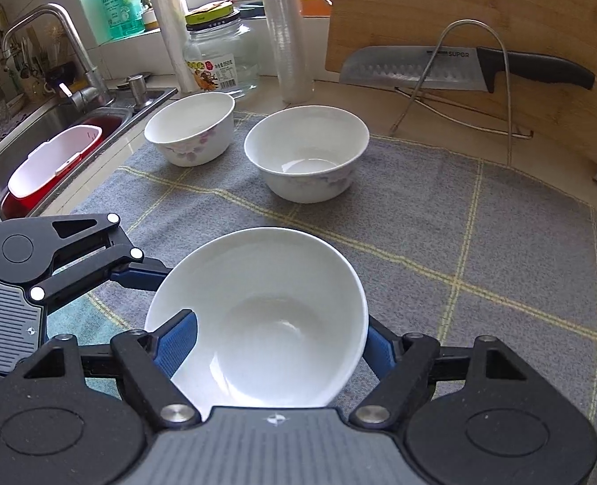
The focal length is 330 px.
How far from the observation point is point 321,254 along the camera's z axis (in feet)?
0.50

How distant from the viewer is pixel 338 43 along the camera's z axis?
13.81 inches

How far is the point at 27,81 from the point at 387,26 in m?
1.18

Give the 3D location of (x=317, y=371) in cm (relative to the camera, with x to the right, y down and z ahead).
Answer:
(0.9, 5.7, 14.0)

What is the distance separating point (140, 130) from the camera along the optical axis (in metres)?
0.47

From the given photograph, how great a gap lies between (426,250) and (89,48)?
943mm

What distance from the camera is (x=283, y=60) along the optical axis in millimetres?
397

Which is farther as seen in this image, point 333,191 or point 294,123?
point 294,123

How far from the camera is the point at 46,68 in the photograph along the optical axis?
2.400ft

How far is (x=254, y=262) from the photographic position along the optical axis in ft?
0.54

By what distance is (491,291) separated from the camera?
228 millimetres

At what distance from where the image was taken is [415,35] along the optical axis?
11.64 inches

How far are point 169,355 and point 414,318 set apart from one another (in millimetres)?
178

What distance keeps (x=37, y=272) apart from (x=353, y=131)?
27.8cm

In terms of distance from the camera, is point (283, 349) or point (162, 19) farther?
point (162, 19)

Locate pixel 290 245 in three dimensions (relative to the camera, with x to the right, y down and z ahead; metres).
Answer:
(-0.004, 0.001, 0.159)

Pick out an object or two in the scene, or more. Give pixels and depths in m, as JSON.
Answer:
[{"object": "knife", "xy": [456, 67], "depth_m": 0.283}, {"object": "grey checked cloth", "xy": [486, 255], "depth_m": 0.248}, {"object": "plain white bowl", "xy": [269, 323], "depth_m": 0.162}, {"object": "bamboo cutting board", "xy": [488, 18], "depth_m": 0.240}, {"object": "sink", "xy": [6, 156], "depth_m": 0.669}]

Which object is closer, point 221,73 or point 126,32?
point 221,73
